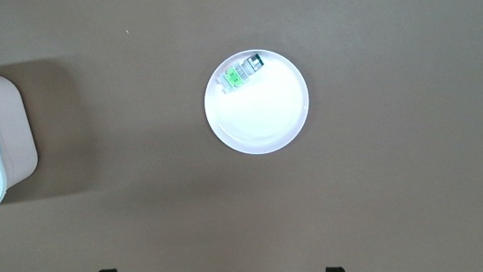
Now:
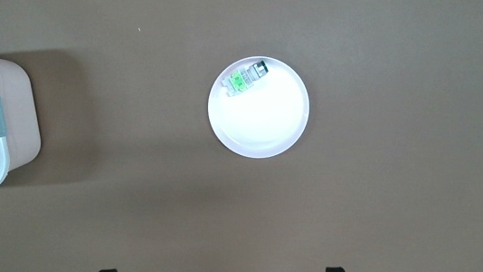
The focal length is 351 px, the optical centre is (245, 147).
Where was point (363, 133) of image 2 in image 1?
[365, 120]
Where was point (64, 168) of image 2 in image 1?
[64, 179]
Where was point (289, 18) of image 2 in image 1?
[281, 7]
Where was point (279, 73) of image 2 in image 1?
[275, 66]
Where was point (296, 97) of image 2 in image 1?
[294, 88]
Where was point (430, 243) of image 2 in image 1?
[441, 225]
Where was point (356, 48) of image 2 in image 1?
[352, 33]
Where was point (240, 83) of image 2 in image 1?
[235, 79]
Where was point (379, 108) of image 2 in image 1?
[380, 93]
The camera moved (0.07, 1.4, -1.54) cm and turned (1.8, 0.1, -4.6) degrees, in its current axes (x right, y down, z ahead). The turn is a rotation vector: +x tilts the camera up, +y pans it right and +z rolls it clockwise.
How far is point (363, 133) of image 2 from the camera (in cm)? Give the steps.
In image 1: (365, 120)
Lens distortion: small
Corrected for the turn = (365, 120) rotated by (-1.8, -0.1, 4.6) degrees = (365, 141)
Parallax in y = 141 − 133 = 8 px, too small to triangulate
Estimated depth ≈ 65.8 cm
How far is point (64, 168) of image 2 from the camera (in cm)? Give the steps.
In image 1: (64, 179)
Lens distortion: small
Corrected for the turn = (64, 179) rotated by (-1.8, -0.1, 4.6) degrees = (60, 175)
Parallax in y = 175 − 168 = 7 px, too small to triangulate
Estimated depth ≈ 69.3 cm
